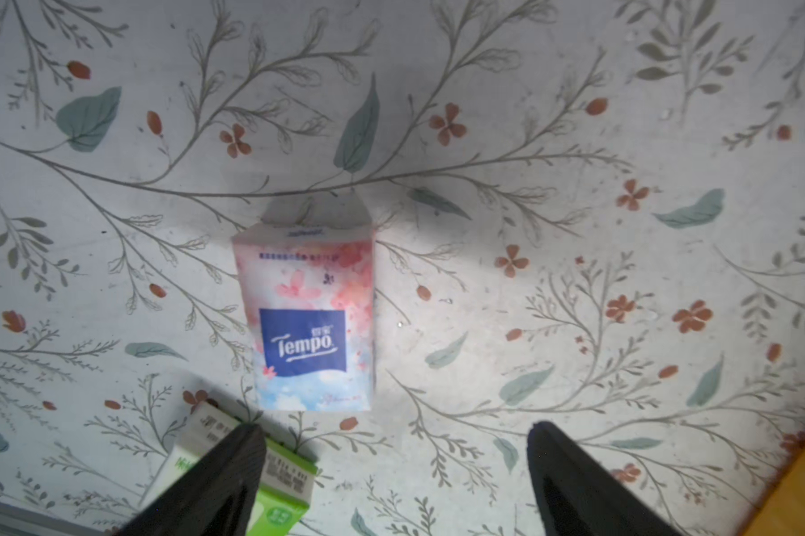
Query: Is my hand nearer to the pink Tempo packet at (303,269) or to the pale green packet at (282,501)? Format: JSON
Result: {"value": "pink Tempo packet"}
